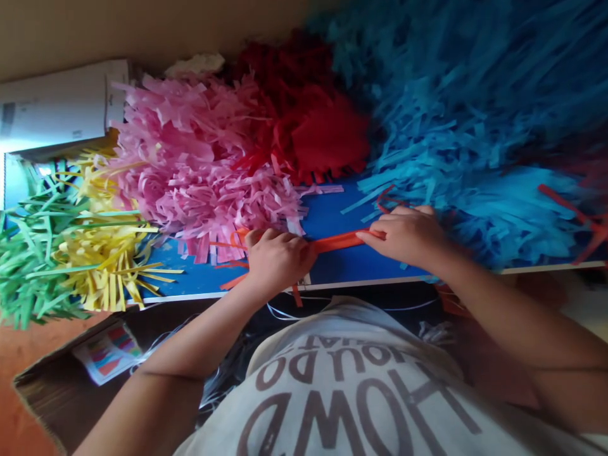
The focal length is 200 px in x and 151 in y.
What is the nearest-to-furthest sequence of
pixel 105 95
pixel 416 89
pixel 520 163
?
1. pixel 416 89
2. pixel 520 163
3. pixel 105 95

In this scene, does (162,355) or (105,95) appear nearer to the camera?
(162,355)

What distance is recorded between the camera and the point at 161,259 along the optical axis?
1.199ft

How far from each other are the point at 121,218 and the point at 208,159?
215 millimetres

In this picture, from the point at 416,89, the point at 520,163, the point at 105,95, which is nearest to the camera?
the point at 416,89

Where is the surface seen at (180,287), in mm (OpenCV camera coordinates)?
(-219, 140, 356)

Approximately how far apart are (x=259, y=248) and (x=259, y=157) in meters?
0.195

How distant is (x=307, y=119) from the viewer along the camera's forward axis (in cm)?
30.5

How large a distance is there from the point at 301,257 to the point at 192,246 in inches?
8.06

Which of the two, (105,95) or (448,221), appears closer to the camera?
(448,221)

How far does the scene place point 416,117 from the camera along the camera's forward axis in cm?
27.1

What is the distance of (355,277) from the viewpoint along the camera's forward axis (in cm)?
32.2

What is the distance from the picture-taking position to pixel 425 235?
25.2 cm

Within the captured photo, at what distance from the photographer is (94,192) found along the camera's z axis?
0.337 metres

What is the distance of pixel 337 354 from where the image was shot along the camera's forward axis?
22.6 cm

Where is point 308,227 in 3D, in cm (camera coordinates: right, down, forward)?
(0.7, -0.1, 34.2)

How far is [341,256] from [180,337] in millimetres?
269

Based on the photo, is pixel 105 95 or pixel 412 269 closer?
pixel 412 269

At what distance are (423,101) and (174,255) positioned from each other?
488 mm

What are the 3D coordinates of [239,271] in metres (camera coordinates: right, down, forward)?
(-0.113, 0.099, 0.348)

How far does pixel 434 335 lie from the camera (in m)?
0.355

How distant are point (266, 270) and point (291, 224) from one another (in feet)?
0.383

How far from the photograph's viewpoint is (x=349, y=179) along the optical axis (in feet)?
1.123
